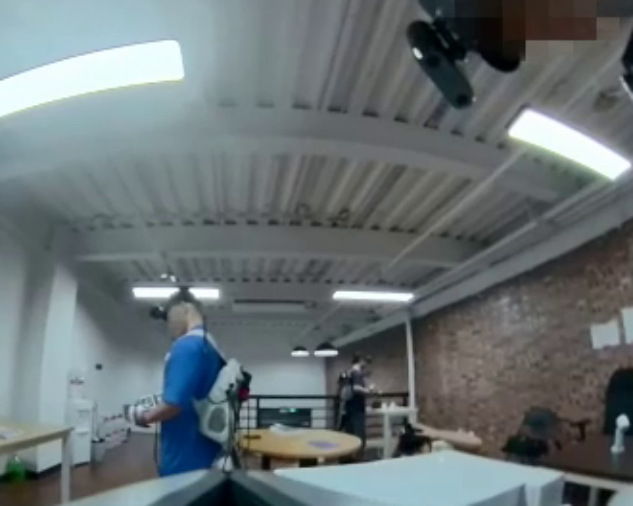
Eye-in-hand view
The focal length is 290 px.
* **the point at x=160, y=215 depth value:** 101.6 inches
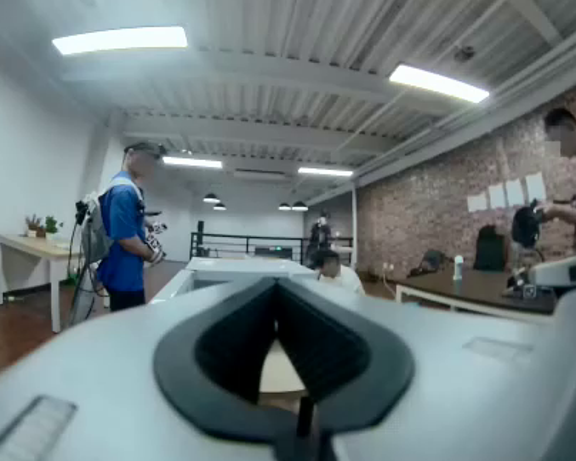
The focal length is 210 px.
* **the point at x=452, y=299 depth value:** 40.1 inches
